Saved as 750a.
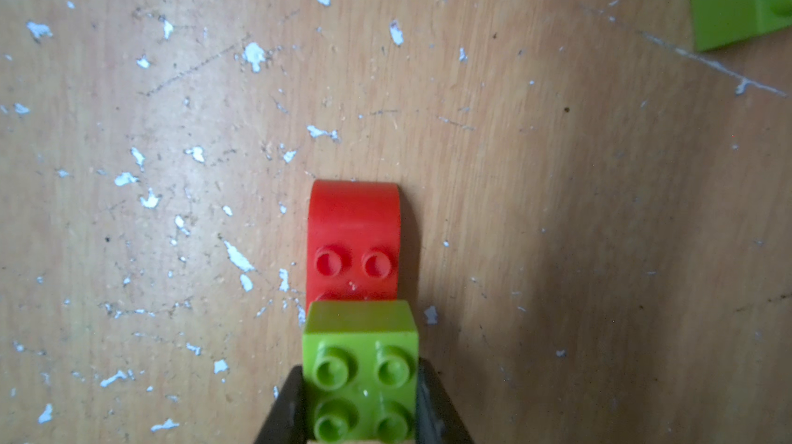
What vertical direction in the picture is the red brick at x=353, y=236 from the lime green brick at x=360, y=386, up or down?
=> up
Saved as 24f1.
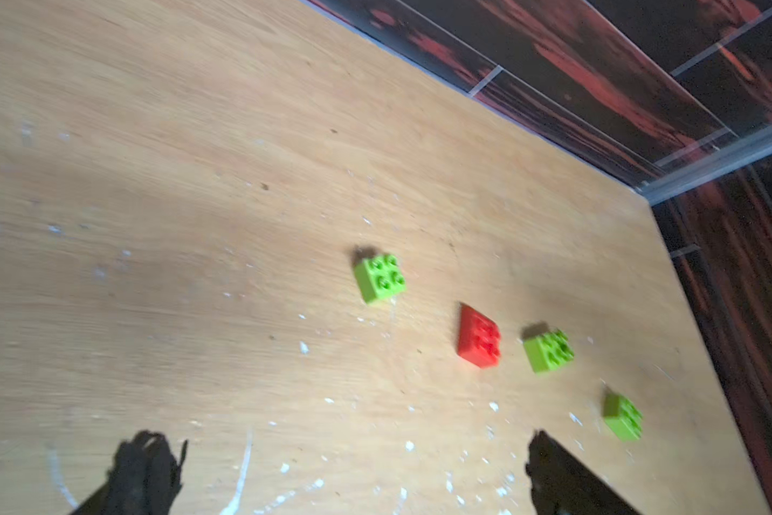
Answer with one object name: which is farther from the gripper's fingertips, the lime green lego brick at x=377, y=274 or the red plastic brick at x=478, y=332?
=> the red plastic brick
